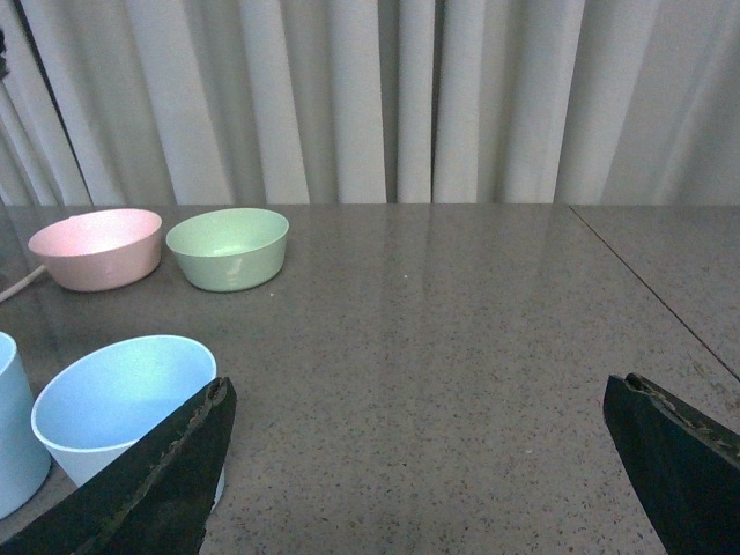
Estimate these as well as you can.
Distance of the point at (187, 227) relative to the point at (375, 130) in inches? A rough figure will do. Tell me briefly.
I get 11 inches.
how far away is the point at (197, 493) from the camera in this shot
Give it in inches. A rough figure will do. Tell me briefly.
Roughly 3 inches.
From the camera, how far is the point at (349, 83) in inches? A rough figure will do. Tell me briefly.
It's about 22 inches away.
